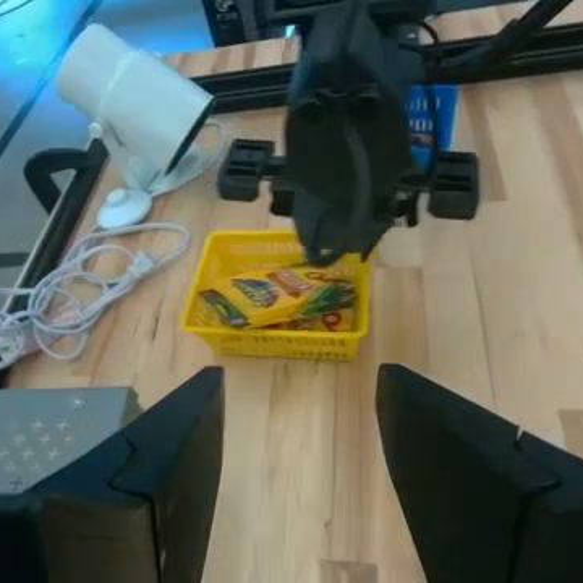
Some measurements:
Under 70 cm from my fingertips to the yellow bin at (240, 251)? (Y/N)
Y.
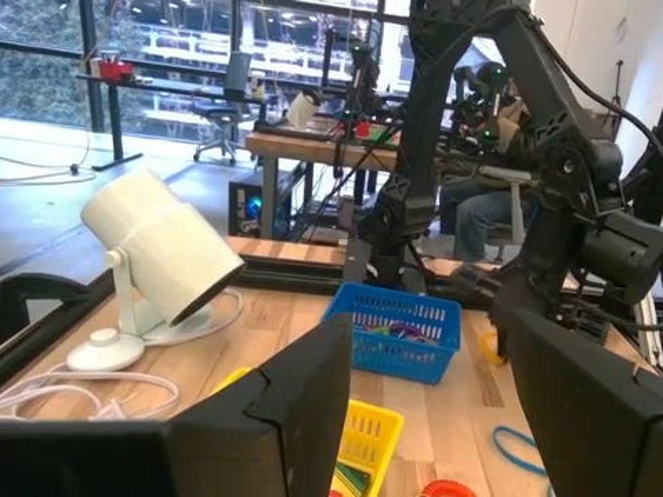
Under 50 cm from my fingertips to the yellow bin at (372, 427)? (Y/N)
Y.
